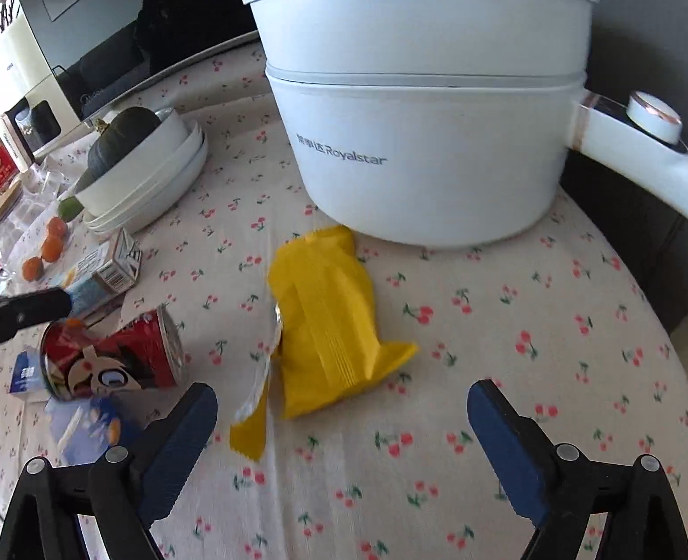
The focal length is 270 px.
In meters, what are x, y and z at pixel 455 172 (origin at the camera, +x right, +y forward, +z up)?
(0.063, 0.161, 0.061)

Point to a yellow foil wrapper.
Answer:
(330,318)

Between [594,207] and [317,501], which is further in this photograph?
[594,207]

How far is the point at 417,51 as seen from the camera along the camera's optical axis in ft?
0.365

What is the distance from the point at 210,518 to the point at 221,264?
178 mm

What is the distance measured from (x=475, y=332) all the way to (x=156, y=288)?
0.796 ft

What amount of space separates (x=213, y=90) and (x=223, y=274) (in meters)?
0.276

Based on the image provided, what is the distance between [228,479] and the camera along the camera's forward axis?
0.427ft

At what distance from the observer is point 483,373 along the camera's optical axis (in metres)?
0.143

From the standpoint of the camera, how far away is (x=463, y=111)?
5.16 inches

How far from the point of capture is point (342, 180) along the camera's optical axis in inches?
7.57

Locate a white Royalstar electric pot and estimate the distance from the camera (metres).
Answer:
[428,122], 0.141 metres

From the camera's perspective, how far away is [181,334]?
0.195 metres

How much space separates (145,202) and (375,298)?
0.248 metres

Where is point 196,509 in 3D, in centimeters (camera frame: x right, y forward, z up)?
(-7.9, 12.0, -12.2)

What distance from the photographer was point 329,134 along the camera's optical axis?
171mm

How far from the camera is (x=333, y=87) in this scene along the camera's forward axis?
0.145 m

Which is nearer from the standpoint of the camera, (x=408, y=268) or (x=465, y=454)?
(x=465, y=454)

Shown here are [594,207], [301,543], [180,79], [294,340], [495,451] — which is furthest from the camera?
[180,79]
